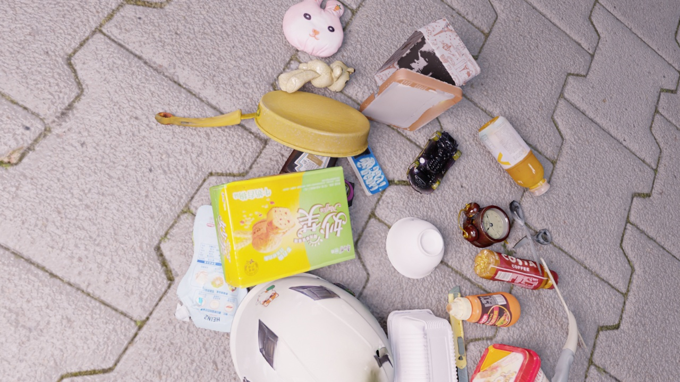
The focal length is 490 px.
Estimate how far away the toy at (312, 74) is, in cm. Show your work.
Edges: (279, 75), (353, 72)
Physical size: about 13.5 cm
Apparent size = sqrt((353 - 279)^2 + (75 - 72)^2) = 74 px
Depth = focal length * physical size / apparent size = 490 * 13.5 / 74 = 89.4 cm
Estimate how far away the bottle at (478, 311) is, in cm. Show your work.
Edges: (446, 309), (520, 309)
Physical size: about 13.8 cm
Apparent size = 520 - 446 = 74 px
Depth = focal length * physical size / apparent size = 490 * 13.8 / 74 = 91.4 cm
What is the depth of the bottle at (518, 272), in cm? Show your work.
Edges: (474, 264), (552, 282)
Physical size: about 16.1 cm
Apparent size = sqrt((552 - 474)^2 + (282 - 264)^2) = 80 px
Depth = focal length * physical size / apparent size = 490 * 16.1 / 80 = 98.6 cm
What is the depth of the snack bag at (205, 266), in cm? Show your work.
Edges: (210, 205), (181, 319)
Physical size: about 18.8 cm
Apparent size = sqrt((210 - 181)^2 + (319 - 205)^2) = 118 px
Depth = focal length * physical size / apparent size = 490 * 18.8 / 118 = 78.1 cm
